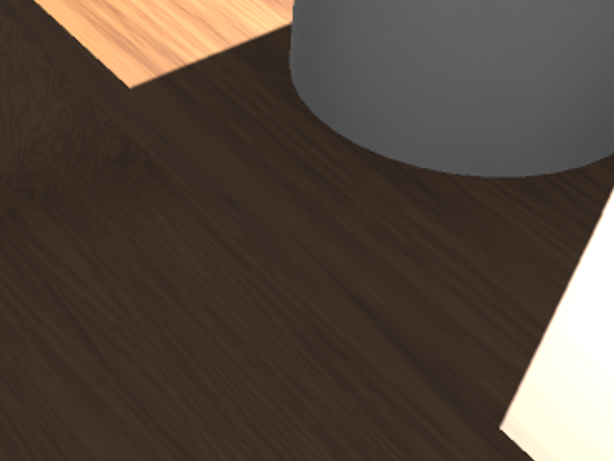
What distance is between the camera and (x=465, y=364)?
24.1 centimetres

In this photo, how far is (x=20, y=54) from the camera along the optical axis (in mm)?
550

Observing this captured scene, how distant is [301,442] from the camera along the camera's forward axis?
49.6cm

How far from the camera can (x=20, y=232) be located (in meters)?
0.576
